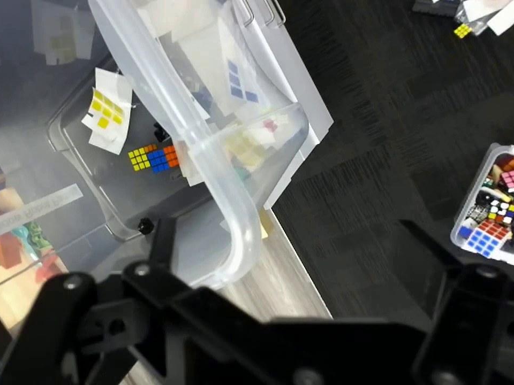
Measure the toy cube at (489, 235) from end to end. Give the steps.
Real span ≈ 9.8 cm
Edge pixels: (475, 251), (499, 225)
Span in the image = sqrt((499 - 475)^2 + (251 - 225)^2) = 35 px
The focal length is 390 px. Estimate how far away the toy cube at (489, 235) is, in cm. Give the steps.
Depth = focal length * real span / span in the image = 390 * 9.8 / 35 = 109.2 cm
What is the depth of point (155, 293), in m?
0.10
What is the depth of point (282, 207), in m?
1.55
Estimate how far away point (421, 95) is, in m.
1.23
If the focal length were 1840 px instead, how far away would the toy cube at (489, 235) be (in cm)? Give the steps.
Depth = focal length * real span / span in the image = 1840 * 9.8 / 35 = 515.2 cm
